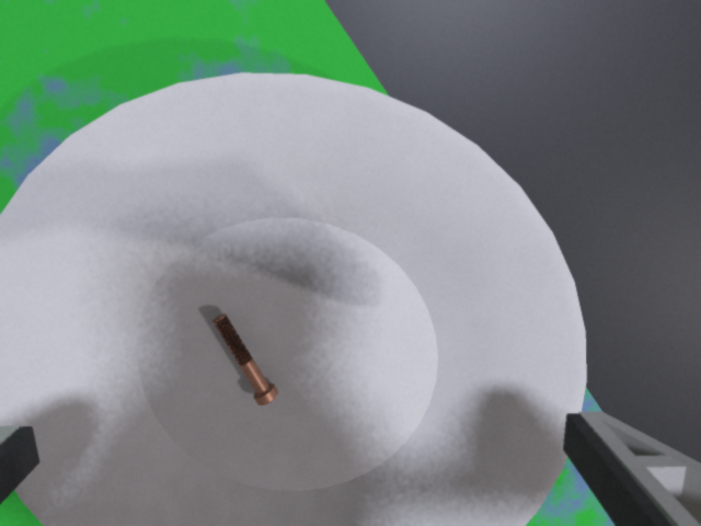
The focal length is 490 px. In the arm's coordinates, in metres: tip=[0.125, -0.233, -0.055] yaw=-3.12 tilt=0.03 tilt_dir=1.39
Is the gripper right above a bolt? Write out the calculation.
Bolt: pixel (245, 362)
Spot straight below the gripper: (314, 345)
Error right in the image ≈ -0.018 m
Error up in the image ≈ -0.002 m
Image right, in the arm's axes = (cos(yaw), sin(yaw)) = (cos(-3.12), sin(-3.12)) = (-1.000, -0.022)
Image up, in the arm's axes = (-sin(yaw), cos(yaw)) = (0.022, -1.000)
Move = error right × image right + error up × image up = -0.018 × (-1.000, -0.022) + (-0.002) × (0.022, -1.000) = (0.018, 0.002) m
Goal = tip + move = (0.125, -0.233) + (0.018, 0.002) = (0.143, -0.231) m
Distance to move = √(0.018² + 0.002²) = 0.018 m
Lined up (within 0.02 m)? 0.018 < 0.02, so yes
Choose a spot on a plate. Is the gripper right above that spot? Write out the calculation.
Plate: pixel (323, 289)
Spot straight below the gripper: (314, 345)
Error right in the image ≈ 0.002 m
Error up in the image ≈ 0.016 m
Image right, in the arm's axes = (cos(yaw), sin(yaw)) = (cos(-3.12), sin(-3.12)) = (-1.000, -0.022)
Image up, in the arm's axes = (-sin(yaw), cos(yaw)) = (0.022, -1.000)
Move = error right × image right + error up × image up = 0.002 × (-1.000, -0.022) + 0.016 × (0.022, -1.000) = (-0.002, -0.016) m
Goal = tip + move = (0.125, -0.233) + (-0.002, -0.016) = (0.123, -0.249) m
Distance to move = √((-0.002)² + (-0.016)²) = 0.016 m
Lined up (within 0.02 m)? 0.016 < 0.02, so yes
